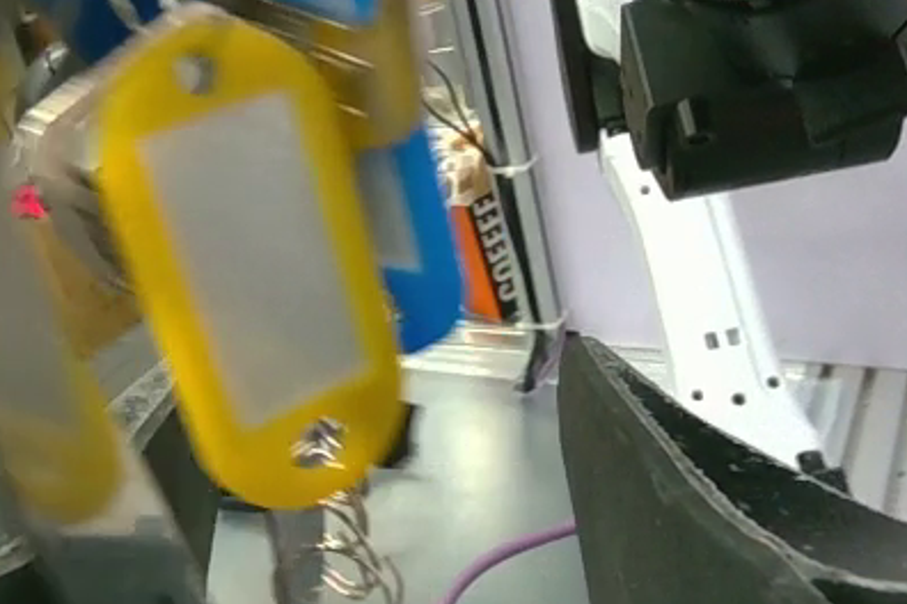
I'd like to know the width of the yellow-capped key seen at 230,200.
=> 1.9 cm
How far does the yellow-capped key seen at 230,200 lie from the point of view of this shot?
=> 7.8 cm
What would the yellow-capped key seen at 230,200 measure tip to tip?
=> 4.2 cm
